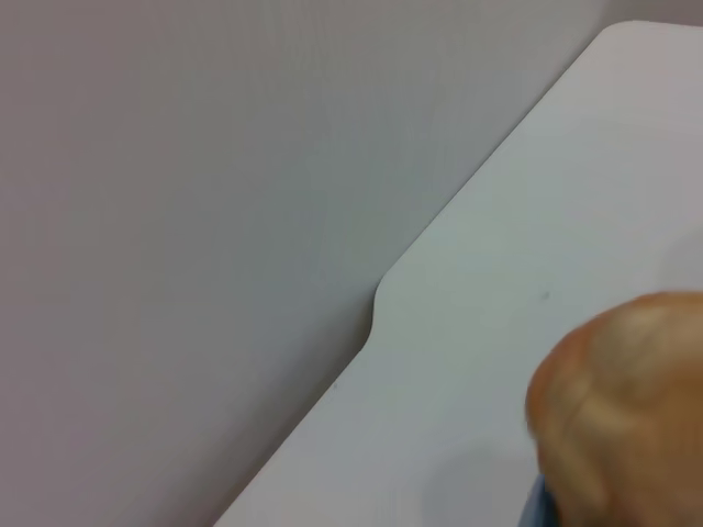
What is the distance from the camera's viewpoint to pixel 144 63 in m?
0.257

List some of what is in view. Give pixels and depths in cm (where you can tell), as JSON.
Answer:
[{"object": "bowl", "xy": [535, 508]}, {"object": "grey wall", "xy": [166, 220], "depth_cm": 28.9}, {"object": "bread", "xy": [626, 407]}]

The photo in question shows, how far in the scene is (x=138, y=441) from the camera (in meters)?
0.320

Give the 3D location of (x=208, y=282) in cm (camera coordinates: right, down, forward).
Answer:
(-6.5, 0.8, 32.1)

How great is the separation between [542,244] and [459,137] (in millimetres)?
95

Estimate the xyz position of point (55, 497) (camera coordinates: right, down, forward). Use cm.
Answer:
(-12.5, 10.0, 29.2)

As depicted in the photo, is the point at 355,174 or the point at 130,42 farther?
the point at 355,174

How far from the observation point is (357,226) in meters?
0.406

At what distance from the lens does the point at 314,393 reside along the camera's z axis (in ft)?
1.394

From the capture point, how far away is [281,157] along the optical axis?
13.10 inches

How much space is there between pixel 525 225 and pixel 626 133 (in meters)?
0.122

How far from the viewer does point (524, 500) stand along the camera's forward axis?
0.325m

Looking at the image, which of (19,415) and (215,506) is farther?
(215,506)

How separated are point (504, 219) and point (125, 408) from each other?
28.1cm

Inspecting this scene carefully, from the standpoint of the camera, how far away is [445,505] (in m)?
0.331

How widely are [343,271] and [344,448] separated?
106 millimetres

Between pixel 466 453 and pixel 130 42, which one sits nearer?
pixel 130 42

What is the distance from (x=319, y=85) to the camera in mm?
337
